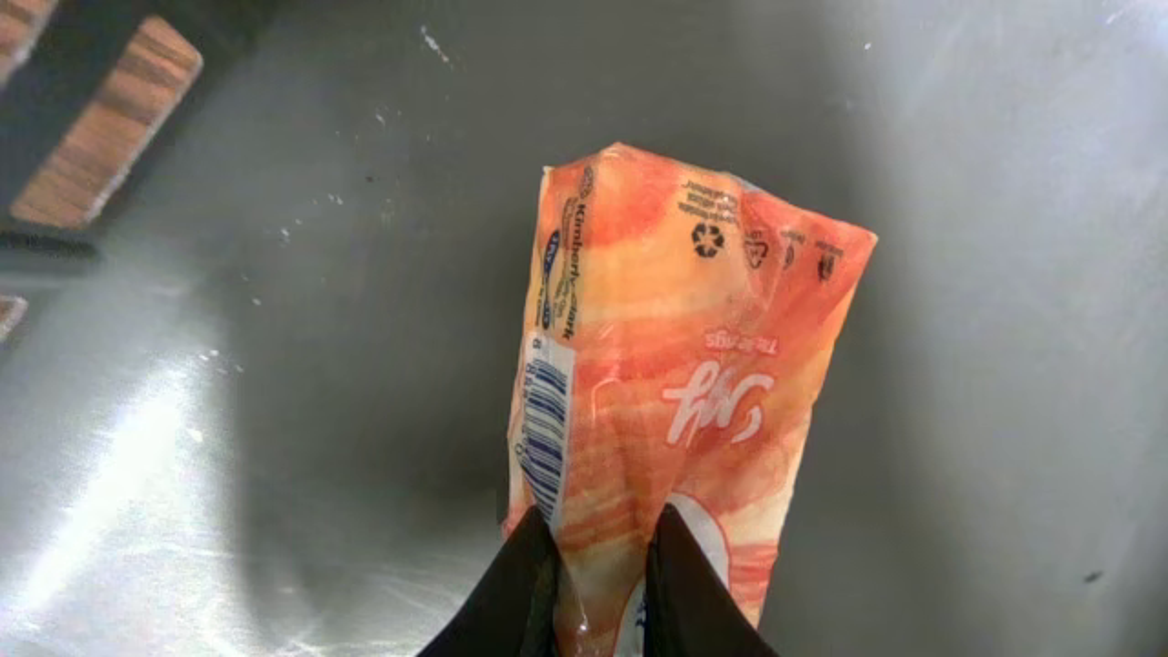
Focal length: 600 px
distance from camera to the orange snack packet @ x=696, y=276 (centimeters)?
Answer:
7.6 cm
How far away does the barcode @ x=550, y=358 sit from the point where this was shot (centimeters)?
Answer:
7.6 cm
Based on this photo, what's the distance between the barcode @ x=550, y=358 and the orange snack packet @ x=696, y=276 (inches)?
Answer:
0.8 in
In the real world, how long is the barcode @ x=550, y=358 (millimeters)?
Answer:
23 mm
